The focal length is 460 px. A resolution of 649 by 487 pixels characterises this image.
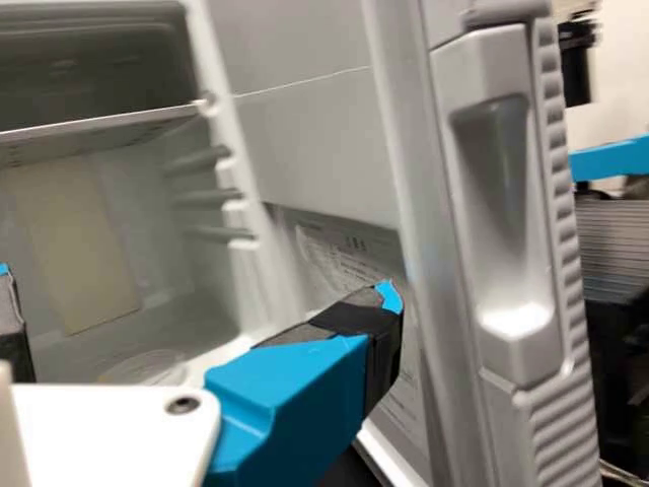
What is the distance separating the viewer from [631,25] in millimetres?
936
